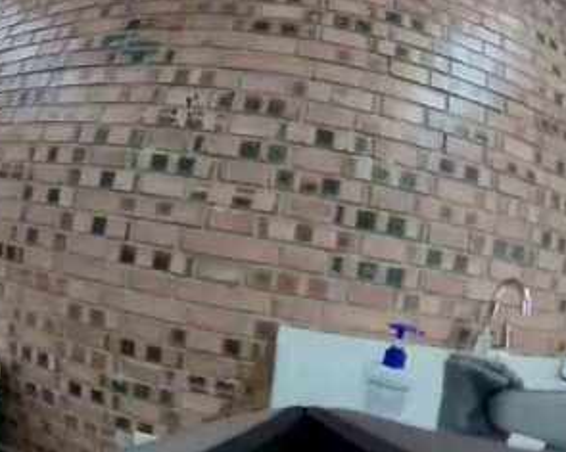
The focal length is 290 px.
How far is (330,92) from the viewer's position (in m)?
0.70

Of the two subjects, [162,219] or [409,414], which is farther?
[162,219]

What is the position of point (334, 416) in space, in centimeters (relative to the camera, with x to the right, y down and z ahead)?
(1.8, 6.7, 8.7)

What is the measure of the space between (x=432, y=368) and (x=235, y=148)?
71.5 cm

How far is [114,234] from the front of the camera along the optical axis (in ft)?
2.21

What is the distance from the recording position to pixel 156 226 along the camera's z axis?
0.68m

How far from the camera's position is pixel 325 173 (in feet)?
2.25

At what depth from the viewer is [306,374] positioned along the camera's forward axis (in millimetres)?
517

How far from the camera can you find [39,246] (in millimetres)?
673

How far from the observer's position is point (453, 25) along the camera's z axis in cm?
72.7

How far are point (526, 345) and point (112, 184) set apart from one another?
48.76 inches

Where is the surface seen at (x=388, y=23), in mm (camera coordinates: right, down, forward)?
(291, -583, 724)

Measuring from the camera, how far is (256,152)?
0.69 metres

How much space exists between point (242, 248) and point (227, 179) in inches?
6.67

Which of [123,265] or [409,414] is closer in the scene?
[409,414]

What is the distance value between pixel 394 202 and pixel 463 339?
0.41 m

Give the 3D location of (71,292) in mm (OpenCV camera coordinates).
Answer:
(-568, 163, 662)

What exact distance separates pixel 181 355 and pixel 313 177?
54.7cm

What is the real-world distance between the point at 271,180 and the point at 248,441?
63.8cm

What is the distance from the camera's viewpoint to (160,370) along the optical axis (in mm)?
645
